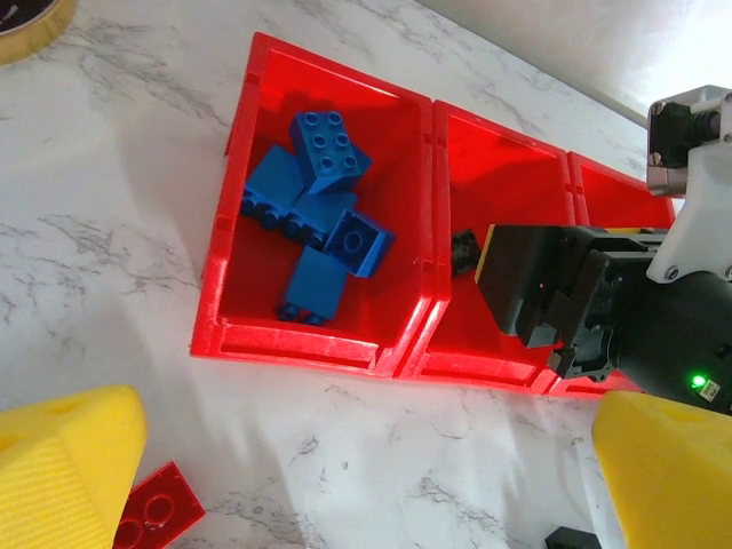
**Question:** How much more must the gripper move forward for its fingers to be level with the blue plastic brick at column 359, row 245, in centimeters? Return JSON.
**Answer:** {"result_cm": 17.5}

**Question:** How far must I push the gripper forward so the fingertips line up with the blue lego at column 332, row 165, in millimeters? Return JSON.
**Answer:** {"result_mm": 202}

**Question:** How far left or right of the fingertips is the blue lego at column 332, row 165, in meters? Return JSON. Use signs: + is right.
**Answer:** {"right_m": -0.024}

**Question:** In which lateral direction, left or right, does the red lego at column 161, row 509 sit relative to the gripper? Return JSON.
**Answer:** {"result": "left"}

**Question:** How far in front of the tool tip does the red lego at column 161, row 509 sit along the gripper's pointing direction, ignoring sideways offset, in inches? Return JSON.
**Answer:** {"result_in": 2.4}

